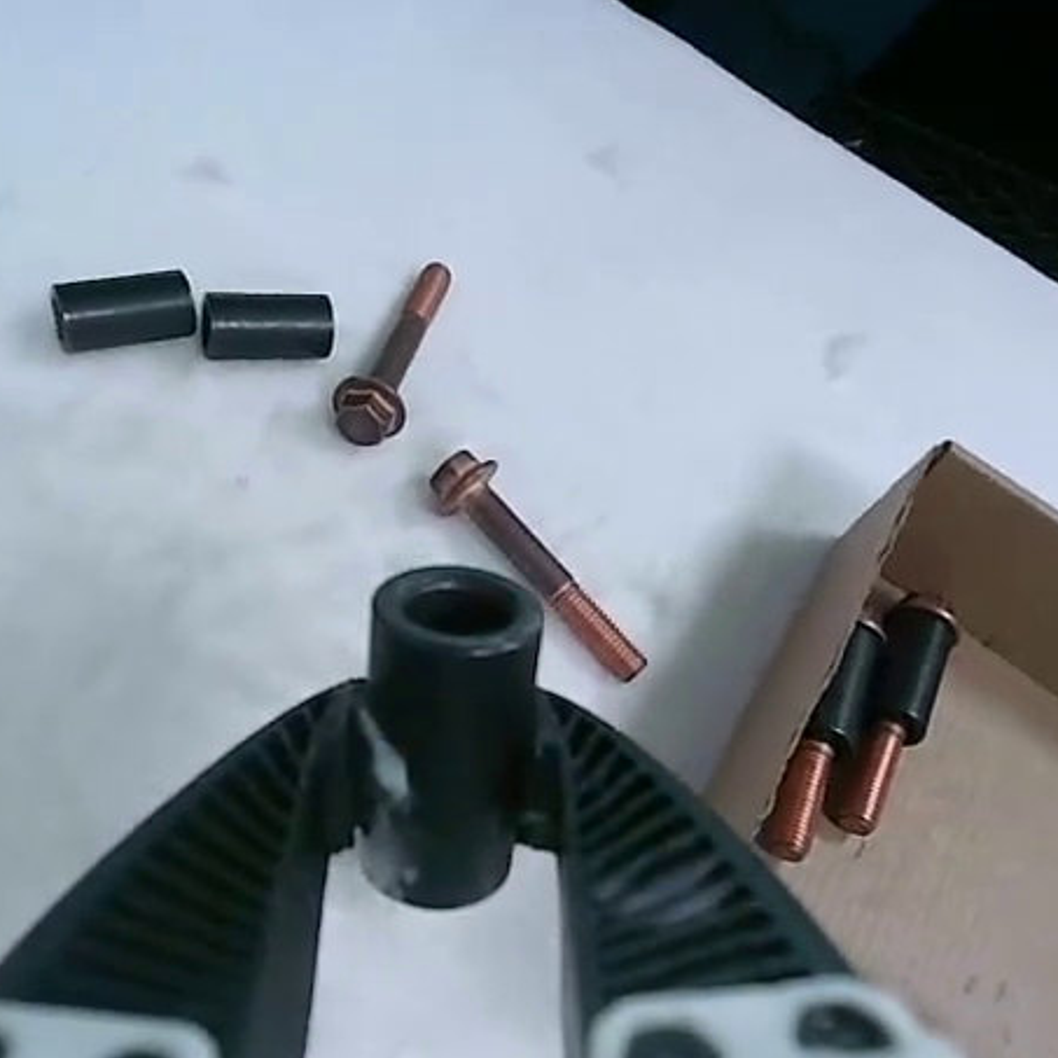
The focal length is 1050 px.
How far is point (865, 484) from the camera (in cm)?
33.1
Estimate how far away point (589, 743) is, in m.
0.120
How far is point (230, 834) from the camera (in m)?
0.102
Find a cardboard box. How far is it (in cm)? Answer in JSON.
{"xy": [1026, 893], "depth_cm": 26.6}
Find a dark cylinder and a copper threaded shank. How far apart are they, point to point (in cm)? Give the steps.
Dark cylinder: at (447, 715), depth ≈ 11.7 cm
Copper threaded shank: at (788, 832), depth ≈ 24.6 cm
Offset across the image ≈ 8.8 cm
Depth offset = 24.6 - 11.7 = 12.9 cm
Straight-line distance = √(offset across the image² + depth offset²) = √(8.8² + 12.9²) = 15.6 cm
